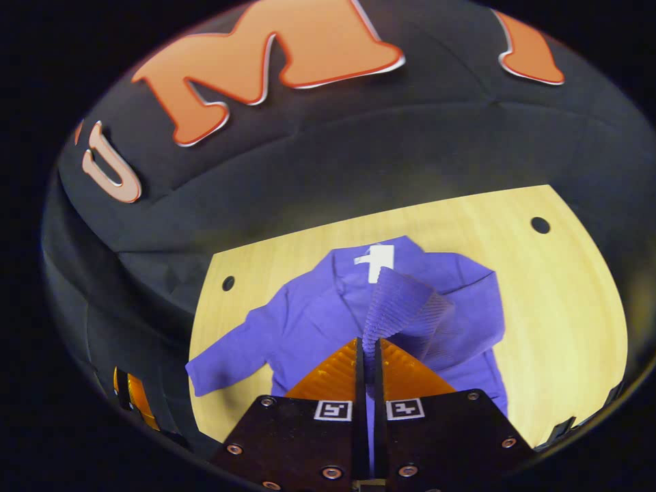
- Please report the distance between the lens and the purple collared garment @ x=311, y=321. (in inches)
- 15.6 inches.
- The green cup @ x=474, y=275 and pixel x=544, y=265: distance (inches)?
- I can't spot any green cup.
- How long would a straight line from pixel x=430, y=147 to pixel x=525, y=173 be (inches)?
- About 11.4 inches apart.
